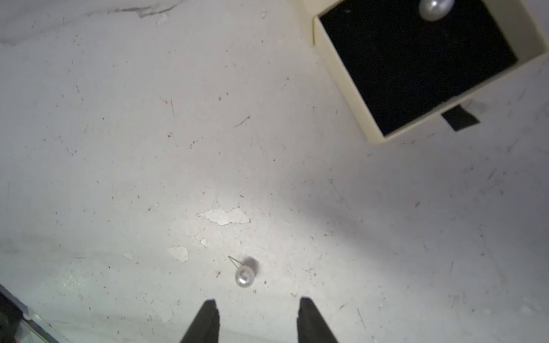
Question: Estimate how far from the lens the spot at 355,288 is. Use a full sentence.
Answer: The estimated depth of the spot at 355,288 from the camera is 0.165 meters.

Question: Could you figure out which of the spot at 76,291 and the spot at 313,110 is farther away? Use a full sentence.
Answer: In this photo, of the spot at 76,291 and the spot at 313,110, the more distant one is the spot at 76,291.

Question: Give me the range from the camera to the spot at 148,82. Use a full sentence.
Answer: From where the picture was taken, the spot at 148,82 is about 0.182 meters away.

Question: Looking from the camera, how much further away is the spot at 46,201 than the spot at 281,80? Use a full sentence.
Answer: Taking the spot at 281,80 as the reference, the spot at 46,201 is farther away by 0.038 meters.

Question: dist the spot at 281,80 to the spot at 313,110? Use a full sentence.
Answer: A straight line from the spot at 281,80 to the spot at 313,110 would be 0.028 meters long.

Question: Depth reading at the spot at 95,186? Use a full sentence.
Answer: Relative to the camera, the spot at 95,186 sits at a depth of 0.194 meters.

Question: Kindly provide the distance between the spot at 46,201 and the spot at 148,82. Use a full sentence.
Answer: Measured point to point, the spot at 46,201 and the spot at 148,82 are 0.140 meters apart.

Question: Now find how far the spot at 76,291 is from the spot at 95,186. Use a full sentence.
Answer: Between the spot at 95,186 and the spot at 76,291, the distance is 0.091 meters.

